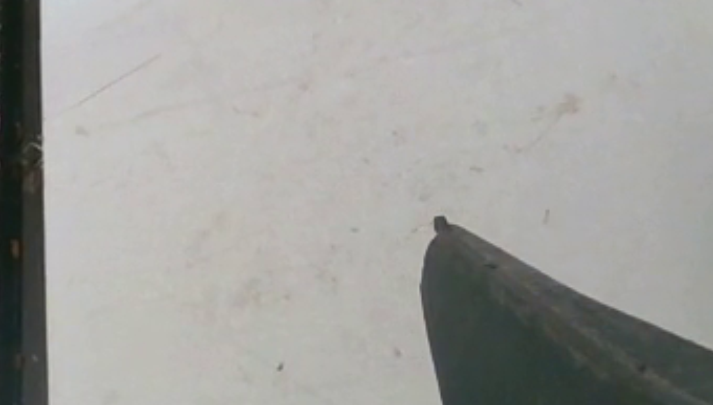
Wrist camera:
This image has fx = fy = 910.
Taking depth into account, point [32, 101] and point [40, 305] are thirteen centimetres apart.
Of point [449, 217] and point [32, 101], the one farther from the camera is point [32, 101].
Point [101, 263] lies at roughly forty-five centimetres from the camera.
